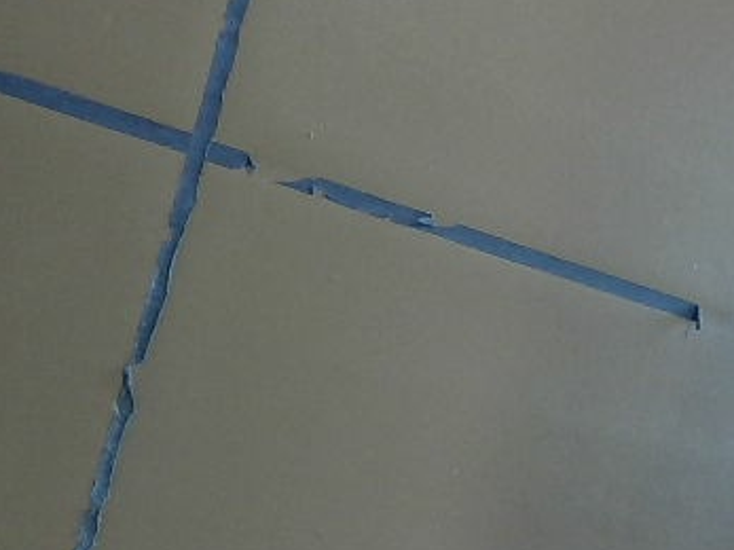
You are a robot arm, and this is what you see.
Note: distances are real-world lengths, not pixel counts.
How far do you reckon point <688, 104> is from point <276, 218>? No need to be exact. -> approx 0.26 meters
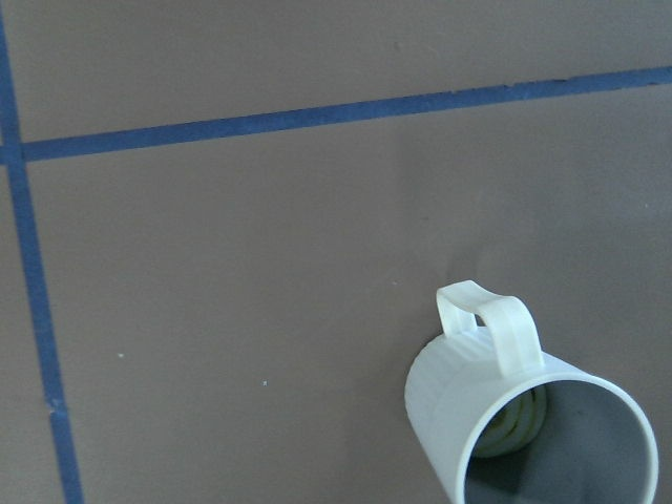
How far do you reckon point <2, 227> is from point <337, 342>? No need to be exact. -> approx 0.19 meters
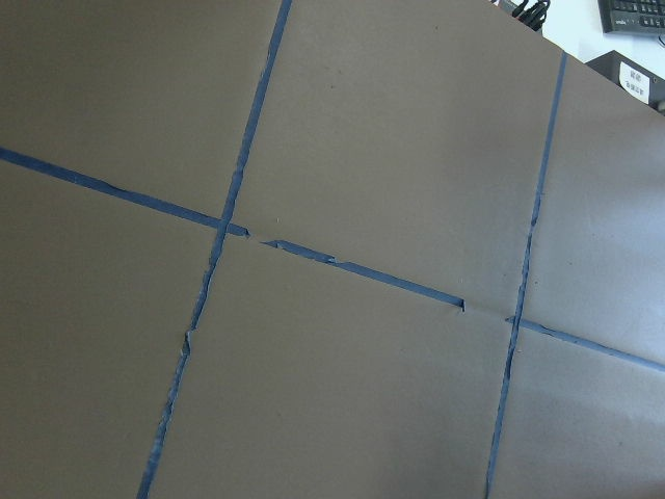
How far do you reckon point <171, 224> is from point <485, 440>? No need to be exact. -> approx 0.45 meters
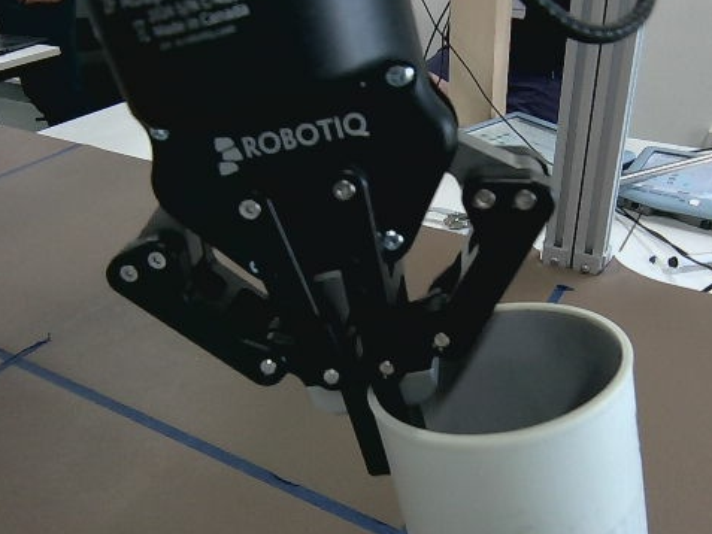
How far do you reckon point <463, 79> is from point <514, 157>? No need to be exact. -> approx 1.23 meters
